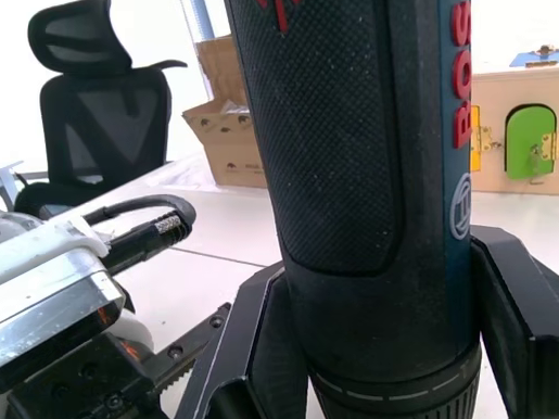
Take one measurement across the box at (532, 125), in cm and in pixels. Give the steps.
Physical span ≈ 12.2 cm
Endpoints: (530, 192), (534, 68)
Span in the image = √((534 - 530)² + (192 - 68)²) = 124 px
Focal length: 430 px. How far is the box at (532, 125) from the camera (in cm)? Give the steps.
Distance from the camera = focal length × physical span / span in the image = 430 × 12.2 / 124 = 42.3 cm
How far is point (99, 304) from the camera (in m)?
0.105
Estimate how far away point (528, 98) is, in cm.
40.2
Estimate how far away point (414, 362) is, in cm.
7.5
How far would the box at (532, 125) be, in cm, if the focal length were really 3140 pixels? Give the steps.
Distance from the camera = focal length × physical span / span in the image = 3140 × 12.2 / 124 = 308.9 cm
